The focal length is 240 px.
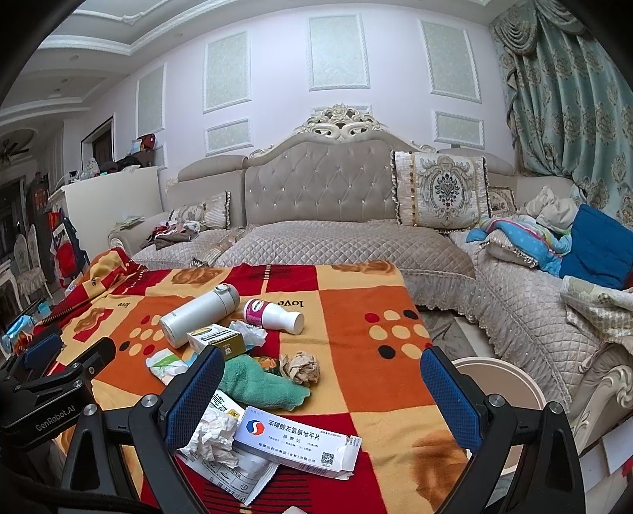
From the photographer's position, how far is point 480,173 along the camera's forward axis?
126.1 centimetres

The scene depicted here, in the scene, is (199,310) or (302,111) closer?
(199,310)

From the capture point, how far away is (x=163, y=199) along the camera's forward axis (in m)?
1.991

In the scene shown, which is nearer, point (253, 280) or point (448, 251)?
point (253, 280)

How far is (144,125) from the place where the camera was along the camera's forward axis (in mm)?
1686

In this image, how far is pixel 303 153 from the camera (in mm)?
1560

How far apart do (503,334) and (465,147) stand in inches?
61.78

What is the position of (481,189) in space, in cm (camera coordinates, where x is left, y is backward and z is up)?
(-108.5, -128.5, 60.7)

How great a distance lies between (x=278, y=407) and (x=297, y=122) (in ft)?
6.432

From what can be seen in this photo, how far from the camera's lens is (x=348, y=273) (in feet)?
2.070

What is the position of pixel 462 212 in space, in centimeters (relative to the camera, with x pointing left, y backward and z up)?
(-92.0, -133.3, 44.0)

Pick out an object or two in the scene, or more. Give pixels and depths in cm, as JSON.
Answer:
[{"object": "pale bin", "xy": [498, 375], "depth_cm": 37.2}, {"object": "white pill box", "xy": [297, 442], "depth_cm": 20.2}, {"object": "brown paper ball", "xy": [300, 367], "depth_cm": 28.9}]

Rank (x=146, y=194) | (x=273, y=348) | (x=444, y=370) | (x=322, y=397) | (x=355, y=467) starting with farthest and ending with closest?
(x=146, y=194)
(x=273, y=348)
(x=322, y=397)
(x=355, y=467)
(x=444, y=370)

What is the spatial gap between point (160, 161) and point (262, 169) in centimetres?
124.7

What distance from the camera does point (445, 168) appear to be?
1.279 metres

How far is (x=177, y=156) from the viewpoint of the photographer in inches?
72.30

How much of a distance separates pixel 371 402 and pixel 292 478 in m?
0.138

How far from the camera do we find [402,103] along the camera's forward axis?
1.453 meters
